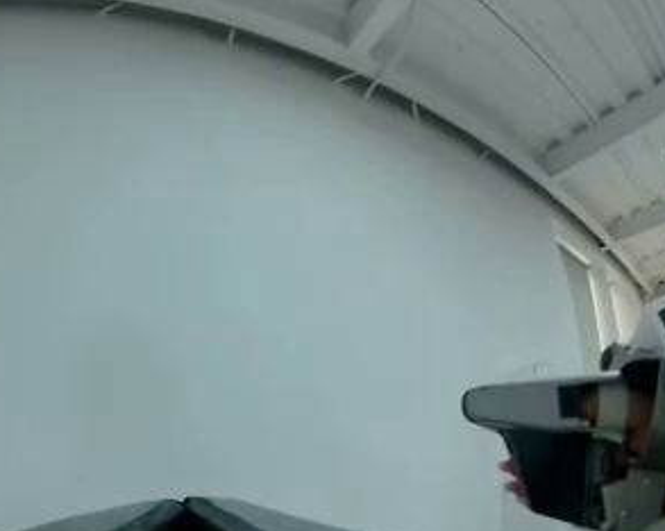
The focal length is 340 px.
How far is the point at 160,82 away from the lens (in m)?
1.15

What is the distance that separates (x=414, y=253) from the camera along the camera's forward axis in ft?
5.04

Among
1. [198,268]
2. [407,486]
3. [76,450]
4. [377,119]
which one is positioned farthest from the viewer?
[377,119]

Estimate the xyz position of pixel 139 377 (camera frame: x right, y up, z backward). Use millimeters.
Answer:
(-457, -270, -710)

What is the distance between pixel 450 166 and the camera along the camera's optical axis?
2083mm

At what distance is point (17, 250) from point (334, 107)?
1472 millimetres

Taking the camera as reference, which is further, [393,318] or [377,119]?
[377,119]

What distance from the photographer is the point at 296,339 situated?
1.03 metres

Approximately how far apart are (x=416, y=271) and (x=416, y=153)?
0.73m

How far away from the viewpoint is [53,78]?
90.0 cm

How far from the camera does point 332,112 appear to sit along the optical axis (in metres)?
1.64

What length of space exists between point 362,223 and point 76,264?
1.03 meters

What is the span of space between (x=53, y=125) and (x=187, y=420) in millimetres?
1009

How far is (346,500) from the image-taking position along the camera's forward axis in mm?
925

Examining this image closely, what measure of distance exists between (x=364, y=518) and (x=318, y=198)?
1102 millimetres

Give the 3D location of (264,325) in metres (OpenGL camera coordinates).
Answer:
(-0.190, -0.172, -0.981)

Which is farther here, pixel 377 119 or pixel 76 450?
pixel 377 119

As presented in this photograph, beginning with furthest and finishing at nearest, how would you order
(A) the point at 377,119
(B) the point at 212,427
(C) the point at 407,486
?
(A) the point at 377,119 > (C) the point at 407,486 > (B) the point at 212,427

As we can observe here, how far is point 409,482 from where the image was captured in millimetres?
1096

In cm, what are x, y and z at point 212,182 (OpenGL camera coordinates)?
(-37.0, 28.1, -108.1)

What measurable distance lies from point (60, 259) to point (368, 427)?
41.56 inches

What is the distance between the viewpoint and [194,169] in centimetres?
106.2

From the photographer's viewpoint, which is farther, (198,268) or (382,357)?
(382,357)
